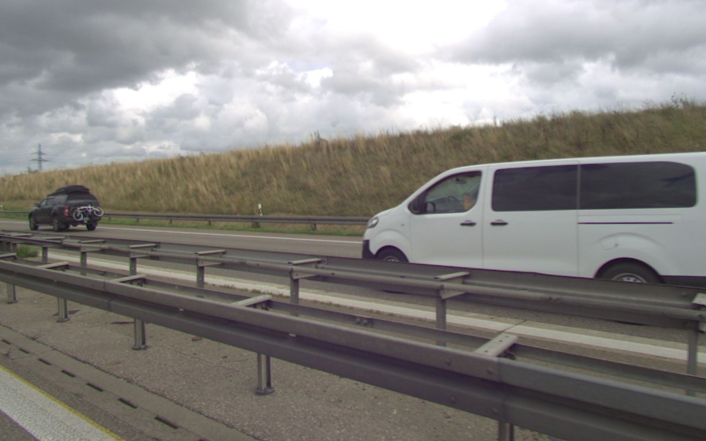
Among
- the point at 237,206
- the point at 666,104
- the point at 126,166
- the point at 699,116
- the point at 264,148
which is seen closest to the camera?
the point at 699,116

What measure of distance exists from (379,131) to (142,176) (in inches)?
1203

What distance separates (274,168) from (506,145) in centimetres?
1873

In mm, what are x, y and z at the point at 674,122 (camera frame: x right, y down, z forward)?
(14728, -4377, 24108)

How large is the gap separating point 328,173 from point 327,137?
5.62 metres

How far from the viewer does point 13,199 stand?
7266cm

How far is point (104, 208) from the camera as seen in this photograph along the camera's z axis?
2379 centimetres

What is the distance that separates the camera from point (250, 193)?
38574 mm

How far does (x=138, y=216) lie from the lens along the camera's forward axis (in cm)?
3302

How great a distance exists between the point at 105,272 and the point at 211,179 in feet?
110

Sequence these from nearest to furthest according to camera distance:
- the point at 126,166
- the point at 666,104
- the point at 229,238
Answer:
the point at 229,238 → the point at 666,104 → the point at 126,166

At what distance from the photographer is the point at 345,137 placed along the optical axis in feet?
131

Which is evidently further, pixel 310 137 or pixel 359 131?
pixel 310 137

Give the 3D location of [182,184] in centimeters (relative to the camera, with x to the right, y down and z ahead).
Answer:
(-1493, -306, 4665)

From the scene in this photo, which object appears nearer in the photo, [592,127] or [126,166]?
[592,127]

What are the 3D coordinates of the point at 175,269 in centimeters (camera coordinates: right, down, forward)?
(-380, 101, 1147)

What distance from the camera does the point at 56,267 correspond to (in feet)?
40.3

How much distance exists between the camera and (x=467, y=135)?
31.9 m

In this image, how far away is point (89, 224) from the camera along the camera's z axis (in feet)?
77.4

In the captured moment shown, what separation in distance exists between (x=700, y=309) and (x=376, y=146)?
32.9 m

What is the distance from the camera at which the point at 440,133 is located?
33486mm

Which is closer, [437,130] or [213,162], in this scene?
[437,130]

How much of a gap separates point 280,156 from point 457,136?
16.7m
